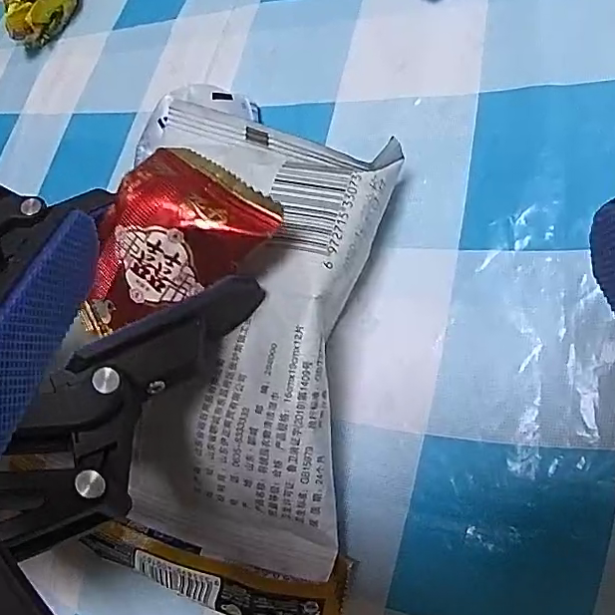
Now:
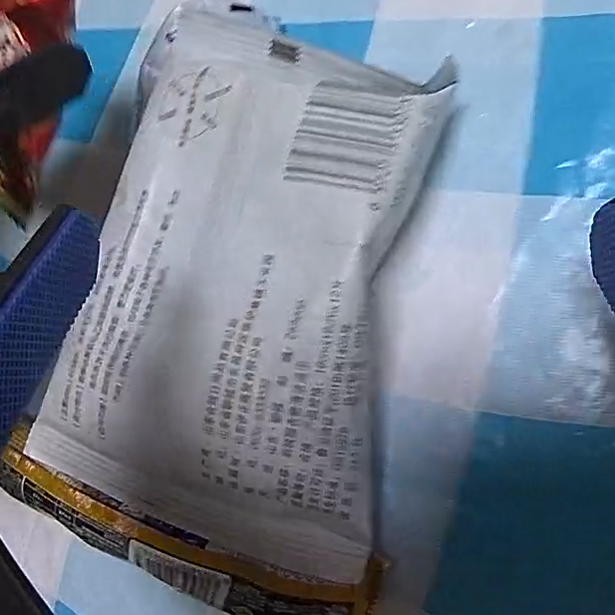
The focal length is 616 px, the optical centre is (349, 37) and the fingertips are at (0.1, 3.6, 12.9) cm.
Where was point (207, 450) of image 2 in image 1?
[198, 468]
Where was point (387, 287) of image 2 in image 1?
[346, 333]
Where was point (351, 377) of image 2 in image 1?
[313, 405]
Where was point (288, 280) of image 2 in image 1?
[264, 327]
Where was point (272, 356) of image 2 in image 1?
[253, 389]
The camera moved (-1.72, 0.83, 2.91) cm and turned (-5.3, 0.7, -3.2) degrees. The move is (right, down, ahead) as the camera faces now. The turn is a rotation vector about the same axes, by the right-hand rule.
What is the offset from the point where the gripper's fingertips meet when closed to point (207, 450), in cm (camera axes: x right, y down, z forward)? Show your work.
Same point in image 1: (198, 468)
Lens distortion: too large to triangulate
Depth ≈ 12.0 cm
Right of the camera ≈ -3.4 cm
Down from the camera ≈ 9.8 cm
From the fingertips = (right, down, depth) − fingertips = (-3.4, 9.8, 12.0) − (0.1, 3.6, 12.9) = (-3.5, 6.2, -0.9) cm
Is that point where the fingertips would close? no
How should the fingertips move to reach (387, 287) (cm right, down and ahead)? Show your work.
Same point in image 1: (346, 333)
Lens distortion: large, but it mostly cancels out here
With the camera's turn undone = (346, 333) rotated by (5.3, -0.7, 3.2) degrees = (324, 265)
Disparity in x = 324 − 387 = -63 px
Pixels from centre = 324 − 349 = -25 px
Depth = (focal length × move right − pixels from centre × move ahead) ÷ disparity = (616 × (-1.72) − (-25) × 2.91) ÷ (-63) = (-1059.52 − (-72.75)) ÷ (-63) = -986.77 ÷ (-63) = 15.7 cm
Right of the camera ≈ 1.0 cm
Down from the camera ≈ 6.8 cm
From the fingertips = (right, down, depth) − fingertips = (1.0, 6.8, 15.7) − (0.1, 3.6, 12.9) = (0.9, 3.2, 2.8) cm
Is that point where the fingertips would close? no
